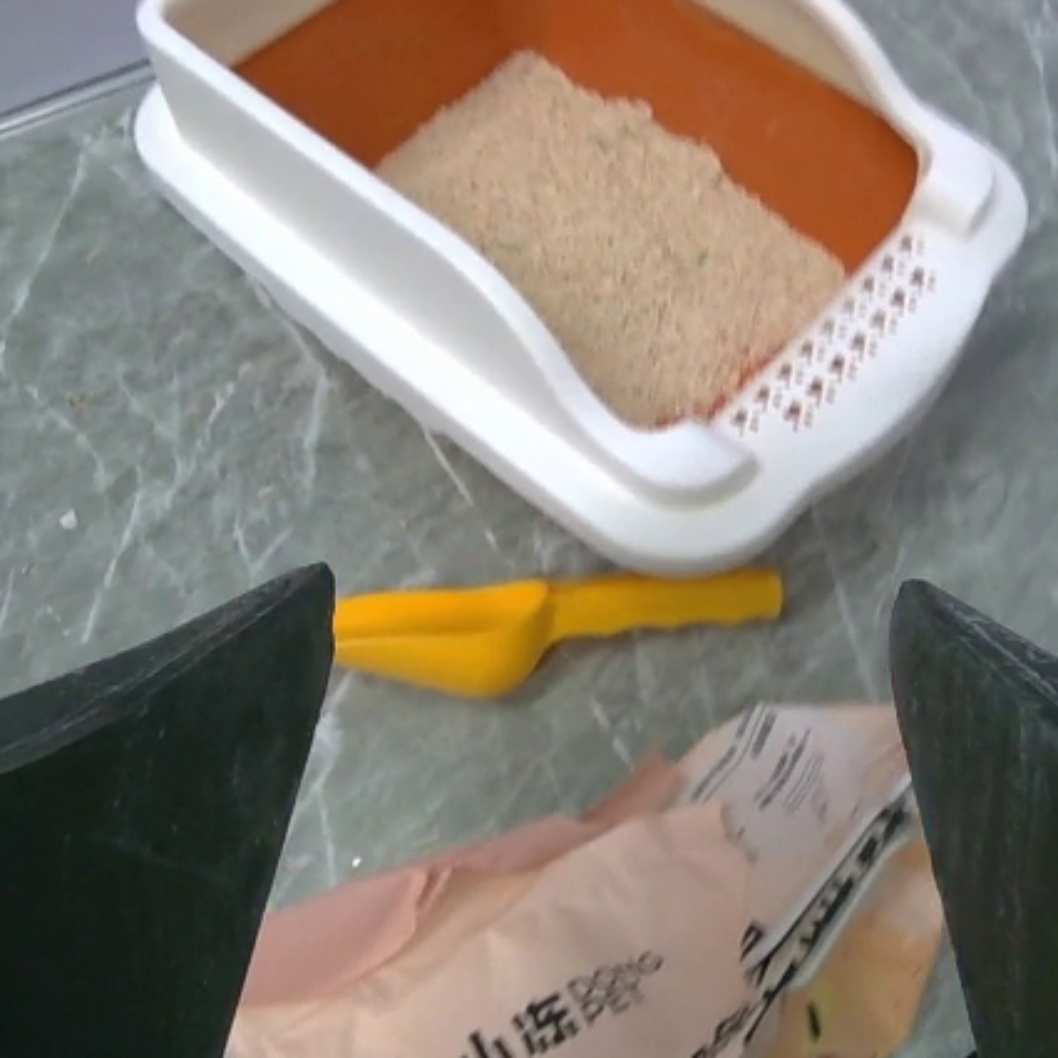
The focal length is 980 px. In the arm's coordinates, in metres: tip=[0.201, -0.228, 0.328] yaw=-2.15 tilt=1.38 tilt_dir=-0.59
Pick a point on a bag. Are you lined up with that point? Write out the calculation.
Bag: pixel (607, 947)
Spot straight below the gripper: (598, 816)
Gap right in the image: about 0.004 m
Gap up in the image: about -0.041 m
Image right, in the arm's axes = (cos(yaw), sin(yaw)) = (cos(-2.15), sin(-2.15)) = (-0.547, -0.837)
Image up, in the arm's axes = (-sin(yaw), cos(yaw)) = (0.837, -0.547)
Move = gap right * image right + gap up * image up = 0.004 * (-0.547, -0.837) + (-0.041) * (0.837, -0.547) = (-0.037, 0.019) m
Goal = tip + move = (0.201, -0.228) + (-0.037, 0.019) = (0.164, -0.209) m
Length of the move = sqrt((-0.037)^2 + 0.019^2) = 0.042 m
Lined up (within 0.02 m)? 0.042 >= 0.02, so no
